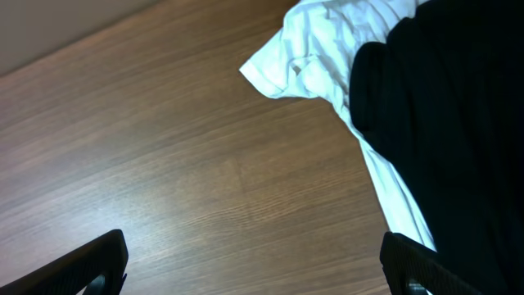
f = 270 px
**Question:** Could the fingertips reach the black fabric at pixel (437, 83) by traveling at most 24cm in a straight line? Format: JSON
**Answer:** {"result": false}

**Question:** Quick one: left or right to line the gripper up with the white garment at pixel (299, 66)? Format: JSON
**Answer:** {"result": "right"}

